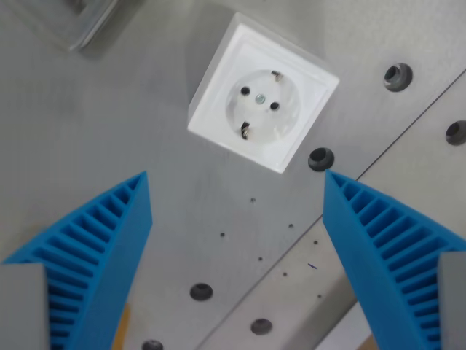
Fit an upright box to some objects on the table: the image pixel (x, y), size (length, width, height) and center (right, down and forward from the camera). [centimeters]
1. white power socket: [260, 94], [6.3, 6.1, 5.2], [1.4, -4.9, 25.4] cm

